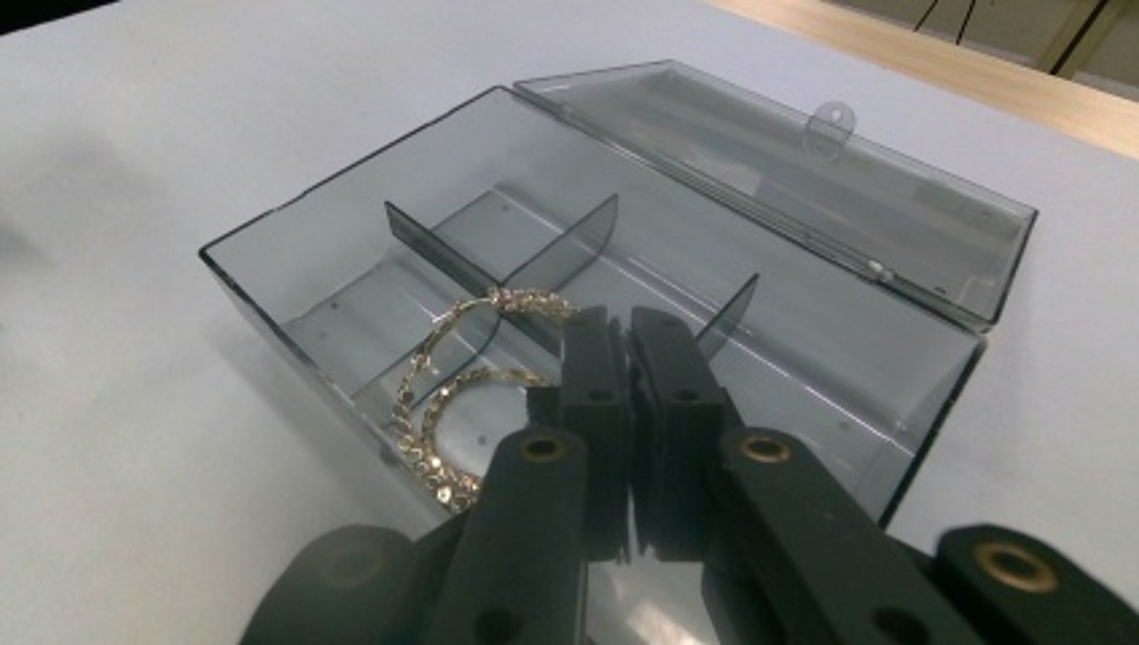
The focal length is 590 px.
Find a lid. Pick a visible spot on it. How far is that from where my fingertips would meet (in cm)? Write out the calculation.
Where the fingertips would meet: pixel (614, 355), depth: about 11.2 cm
Lid: pixel (885, 213), depth: about 24.1 cm
Ahead = object depth - fingertip depth = 24.1 - 11.2 = 12.9 cm
Right of the fingertips: about 12.3 cm
Down from the fingertips: about -5.1 cm
Straight-line distance = sqrt(ahead^2 + right^2 + down^2) = sqrt(12.9^2 + 12.3^2 + (-5.1)^2) = 18.5 cm
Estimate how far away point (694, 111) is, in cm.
28.5
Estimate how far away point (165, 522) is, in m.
0.164
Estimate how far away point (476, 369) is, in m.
0.191
